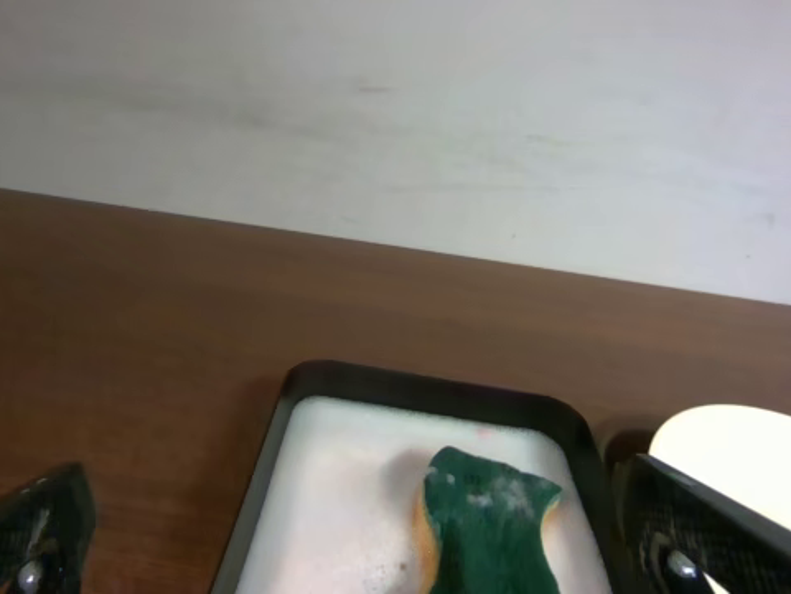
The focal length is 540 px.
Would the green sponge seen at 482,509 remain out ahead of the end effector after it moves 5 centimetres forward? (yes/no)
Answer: Yes.
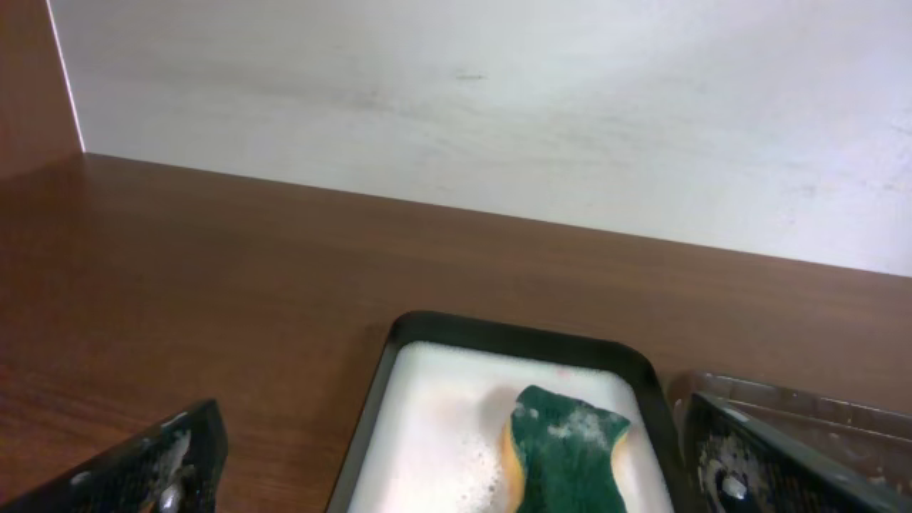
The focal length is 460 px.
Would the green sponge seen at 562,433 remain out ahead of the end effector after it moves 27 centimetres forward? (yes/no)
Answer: No.
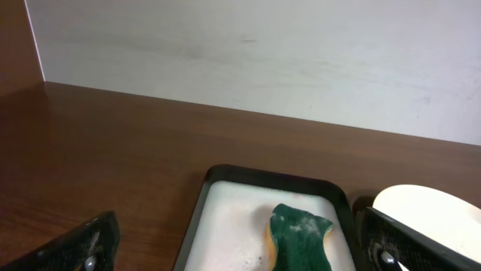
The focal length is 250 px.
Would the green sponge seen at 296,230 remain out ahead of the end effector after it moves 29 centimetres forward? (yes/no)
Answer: No.
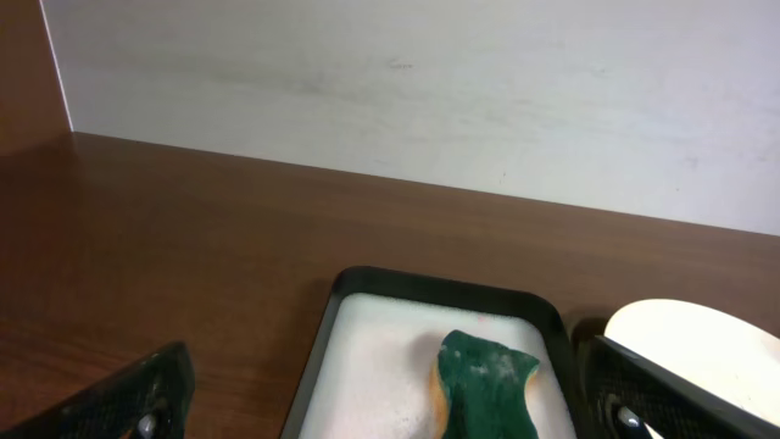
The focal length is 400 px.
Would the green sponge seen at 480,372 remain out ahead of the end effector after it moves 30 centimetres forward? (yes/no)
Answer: No.
